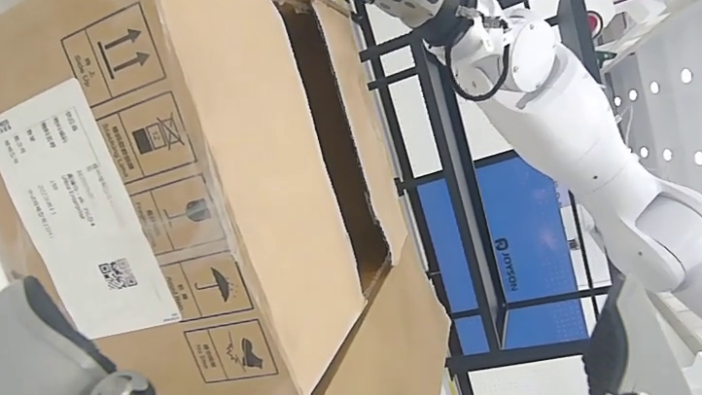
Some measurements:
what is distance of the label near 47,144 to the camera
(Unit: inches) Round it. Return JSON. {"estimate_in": 9}
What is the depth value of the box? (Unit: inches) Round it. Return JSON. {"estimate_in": 8}
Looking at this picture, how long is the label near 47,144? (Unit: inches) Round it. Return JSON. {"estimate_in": 5}
